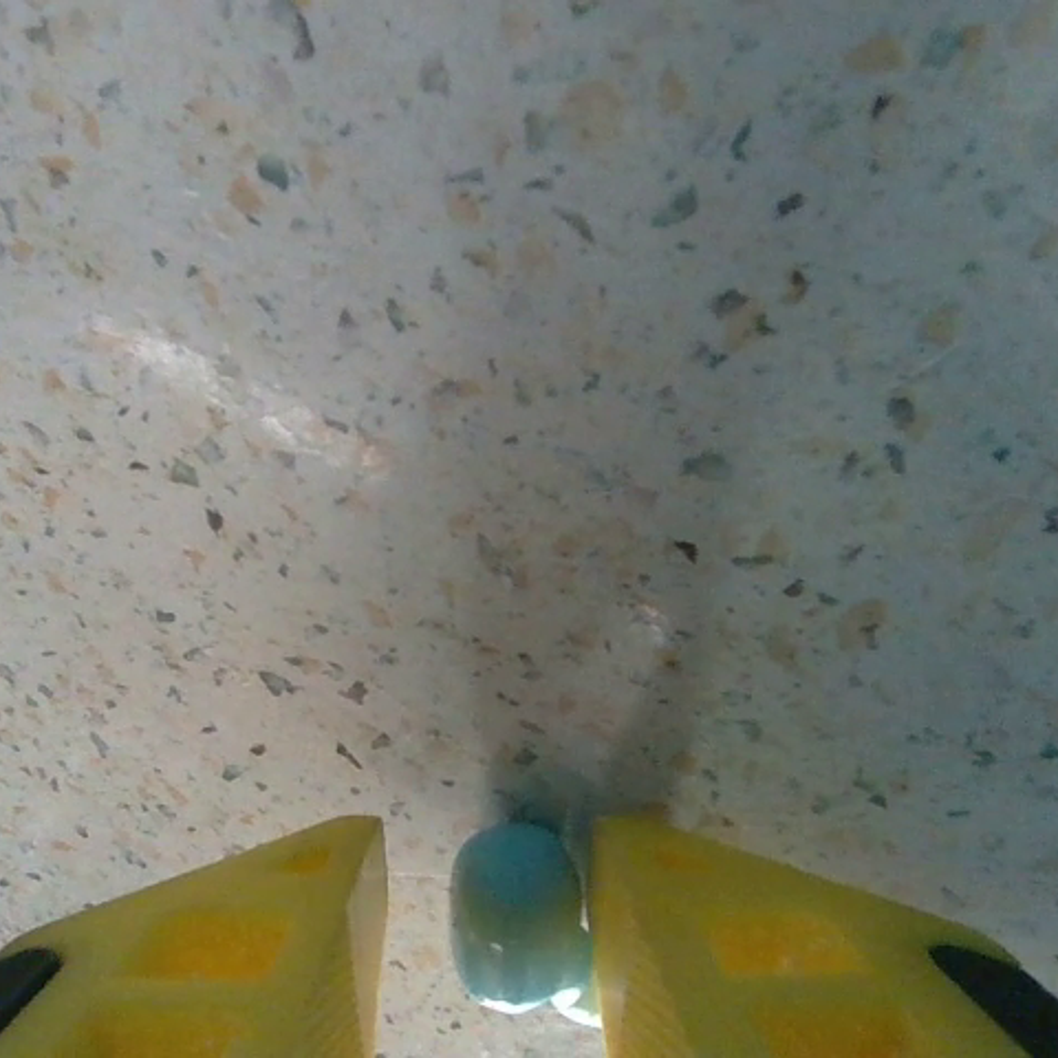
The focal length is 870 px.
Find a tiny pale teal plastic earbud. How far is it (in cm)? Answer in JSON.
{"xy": [521, 942], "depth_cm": 8.7}
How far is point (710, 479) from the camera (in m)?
0.07
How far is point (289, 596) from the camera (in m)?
0.09
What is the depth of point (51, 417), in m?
0.09
